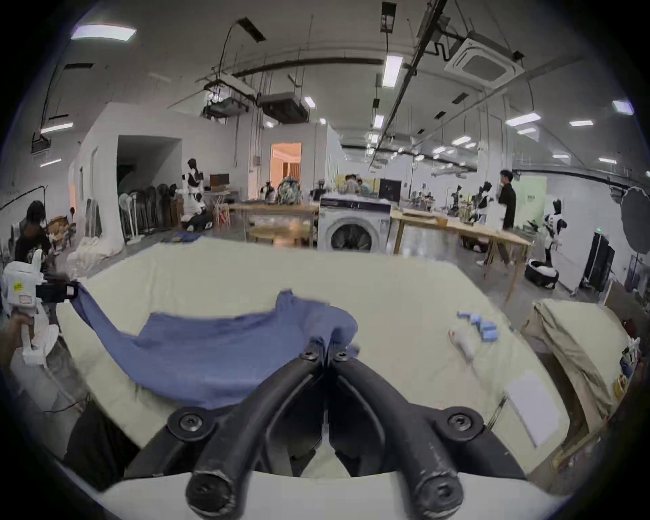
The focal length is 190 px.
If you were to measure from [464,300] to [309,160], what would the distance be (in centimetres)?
634.2

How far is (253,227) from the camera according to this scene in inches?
80.77

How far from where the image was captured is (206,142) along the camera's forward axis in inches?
165.42

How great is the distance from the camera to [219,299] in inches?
22.83

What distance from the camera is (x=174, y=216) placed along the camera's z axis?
3869 mm

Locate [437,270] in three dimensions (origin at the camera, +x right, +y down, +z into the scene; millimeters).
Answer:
(588, 55, 901)

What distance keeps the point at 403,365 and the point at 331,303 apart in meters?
0.301

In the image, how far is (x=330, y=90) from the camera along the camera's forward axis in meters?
5.786

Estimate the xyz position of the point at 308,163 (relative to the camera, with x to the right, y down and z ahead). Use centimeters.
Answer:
(-54.0, -321.8, 588.1)

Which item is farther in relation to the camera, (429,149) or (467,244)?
(429,149)

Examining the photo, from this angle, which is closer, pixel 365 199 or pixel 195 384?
pixel 195 384

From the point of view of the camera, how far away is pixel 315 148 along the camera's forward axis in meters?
5.671

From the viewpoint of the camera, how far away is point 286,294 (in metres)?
0.609

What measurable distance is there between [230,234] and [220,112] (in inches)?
173.59

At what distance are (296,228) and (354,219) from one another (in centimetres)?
78.5

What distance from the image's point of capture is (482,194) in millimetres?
3025

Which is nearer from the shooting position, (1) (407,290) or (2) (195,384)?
(2) (195,384)

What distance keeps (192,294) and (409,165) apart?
335.51 inches

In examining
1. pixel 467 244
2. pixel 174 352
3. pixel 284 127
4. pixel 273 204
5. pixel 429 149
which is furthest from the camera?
pixel 429 149

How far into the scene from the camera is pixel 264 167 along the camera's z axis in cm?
609.0

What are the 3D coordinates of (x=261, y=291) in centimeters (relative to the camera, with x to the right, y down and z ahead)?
(-22.4, 11.2, 64.9)

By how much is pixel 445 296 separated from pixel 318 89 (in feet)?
28.266

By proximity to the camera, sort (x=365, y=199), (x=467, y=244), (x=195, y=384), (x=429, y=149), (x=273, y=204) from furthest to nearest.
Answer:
(x=429, y=149) > (x=467, y=244) > (x=273, y=204) > (x=365, y=199) > (x=195, y=384)
